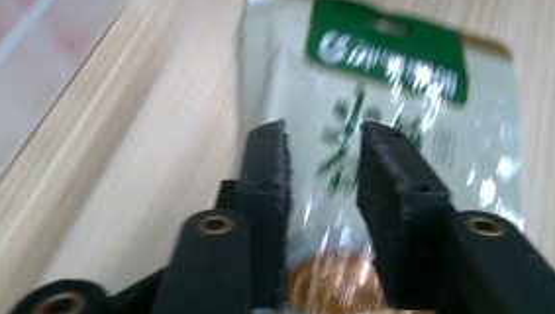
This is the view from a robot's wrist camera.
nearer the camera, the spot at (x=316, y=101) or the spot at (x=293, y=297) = spot at (x=293, y=297)
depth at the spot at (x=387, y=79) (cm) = 17.5
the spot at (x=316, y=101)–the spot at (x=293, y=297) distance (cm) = 7.4
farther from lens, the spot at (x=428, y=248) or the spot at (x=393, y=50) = spot at (x=393, y=50)
